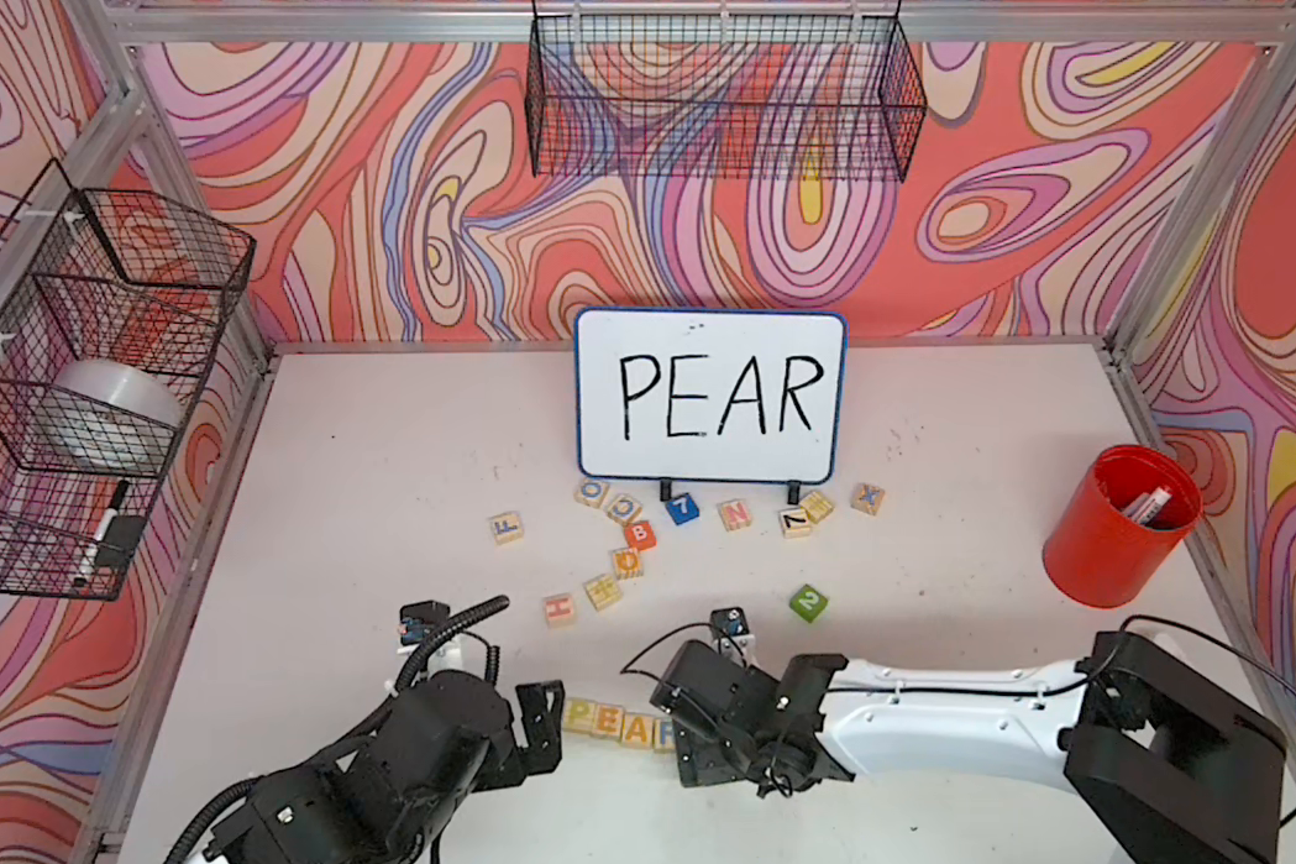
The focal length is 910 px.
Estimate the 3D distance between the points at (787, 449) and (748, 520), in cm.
9.4
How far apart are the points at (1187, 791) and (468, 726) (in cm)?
39.5
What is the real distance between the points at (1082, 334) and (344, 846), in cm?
114.4
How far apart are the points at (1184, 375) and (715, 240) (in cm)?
61.4
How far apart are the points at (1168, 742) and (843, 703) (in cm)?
19.2
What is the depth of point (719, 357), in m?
1.000
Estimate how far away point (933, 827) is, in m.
0.839
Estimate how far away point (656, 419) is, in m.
1.037
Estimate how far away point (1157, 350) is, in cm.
120.5
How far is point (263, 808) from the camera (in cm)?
52.5
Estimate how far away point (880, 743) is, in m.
0.574
